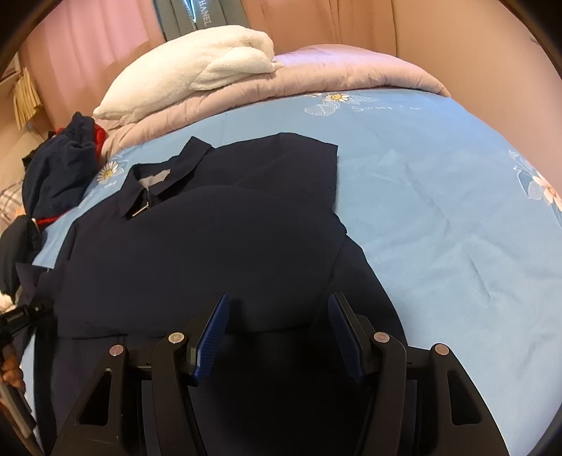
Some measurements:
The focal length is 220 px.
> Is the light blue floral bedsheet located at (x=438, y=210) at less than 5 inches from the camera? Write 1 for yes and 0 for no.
0
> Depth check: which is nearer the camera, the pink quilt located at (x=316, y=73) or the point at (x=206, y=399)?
Looks like the point at (x=206, y=399).
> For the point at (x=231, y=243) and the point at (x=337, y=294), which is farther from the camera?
Looks like the point at (x=231, y=243).
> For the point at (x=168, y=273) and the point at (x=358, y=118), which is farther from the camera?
The more distant is the point at (x=358, y=118).
